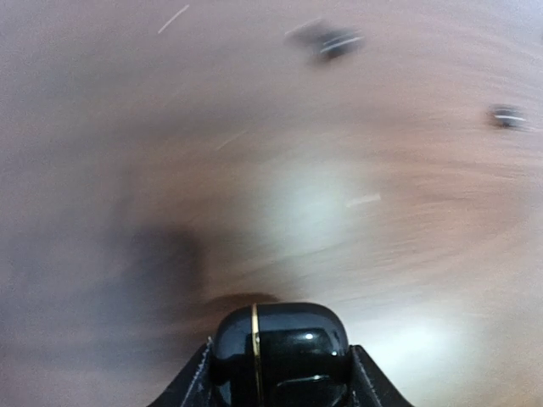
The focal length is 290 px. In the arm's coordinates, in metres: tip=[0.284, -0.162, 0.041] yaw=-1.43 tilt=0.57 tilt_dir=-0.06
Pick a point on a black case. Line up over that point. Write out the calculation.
Black case: pixel (280, 340)
Spot straight below the gripper: (281, 360)
Gap right in the picture ≈ -0.003 m
Gap up in the picture ≈ 0.015 m
Picture right, in the arm's axes = (cos(yaw), sin(yaw)) = (cos(-1.43), sin(-1.43)) = (0.140, -0.990)
Picture up, in the arm's axes = (-sin(yaw), cos(yaw)) = (0.990, 0.140)
Move = gap right · picture right + gap up · picture up = -0.003 · (0.140, -0.990) + 0.015 · (0.990, 0.140) = (0.014, 0.005) m
New position = tip + move = (0.284, -0.162) + (0.014, 0.005) = (0.298, -0.157) m
Distance to move = √(0.014² + 0.005²) = 0.015 m
Lined up before moving (within 0.02 m)? 0.015 < 0.02, so yes
